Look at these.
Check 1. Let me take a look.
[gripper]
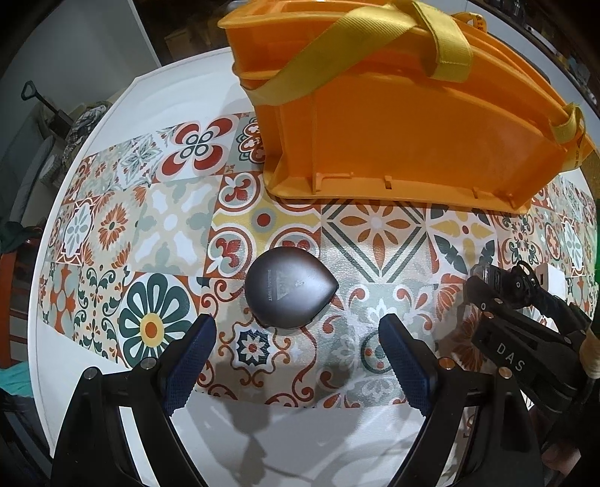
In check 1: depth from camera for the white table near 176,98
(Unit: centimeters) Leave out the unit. 27.1
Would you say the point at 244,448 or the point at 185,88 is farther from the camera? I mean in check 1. point at 185,88
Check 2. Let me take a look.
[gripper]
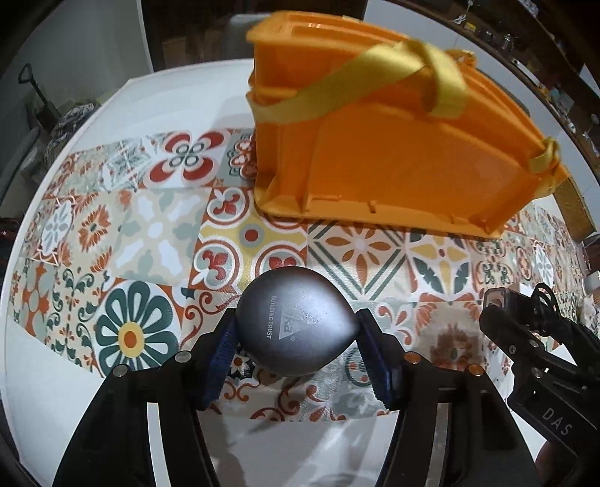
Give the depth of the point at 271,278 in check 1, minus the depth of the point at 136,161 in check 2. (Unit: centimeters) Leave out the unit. -7.5
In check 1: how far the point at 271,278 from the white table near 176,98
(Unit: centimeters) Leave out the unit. 34.8
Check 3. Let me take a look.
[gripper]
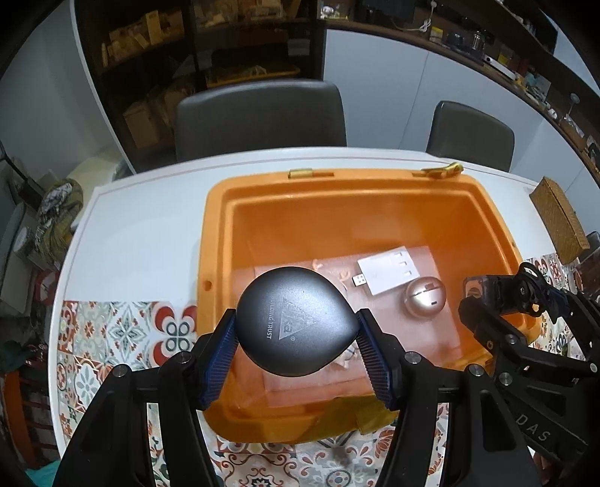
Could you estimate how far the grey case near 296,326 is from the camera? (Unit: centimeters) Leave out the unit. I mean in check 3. 9.4
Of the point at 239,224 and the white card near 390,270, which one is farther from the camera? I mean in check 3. white card near 390,270
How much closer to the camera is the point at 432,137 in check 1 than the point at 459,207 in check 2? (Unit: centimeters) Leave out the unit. 6.8
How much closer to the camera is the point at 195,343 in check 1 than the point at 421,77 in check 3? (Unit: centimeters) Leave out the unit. 49.2
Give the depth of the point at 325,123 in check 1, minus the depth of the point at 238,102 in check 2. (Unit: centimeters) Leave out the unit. -16.0
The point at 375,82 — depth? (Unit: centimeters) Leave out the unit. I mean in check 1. 7.9
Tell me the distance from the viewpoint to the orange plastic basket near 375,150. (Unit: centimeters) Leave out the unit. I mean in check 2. 12.9
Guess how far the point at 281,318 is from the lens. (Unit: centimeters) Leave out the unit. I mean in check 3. 9.5
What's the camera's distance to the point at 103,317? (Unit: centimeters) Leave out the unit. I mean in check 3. 25.8
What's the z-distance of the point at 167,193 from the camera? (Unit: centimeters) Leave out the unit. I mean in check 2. 19.9
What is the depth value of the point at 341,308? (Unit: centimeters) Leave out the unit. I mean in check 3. 10.1
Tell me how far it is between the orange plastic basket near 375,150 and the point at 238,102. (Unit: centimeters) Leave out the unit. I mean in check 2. 25.3
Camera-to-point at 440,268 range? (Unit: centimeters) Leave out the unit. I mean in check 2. 19.2
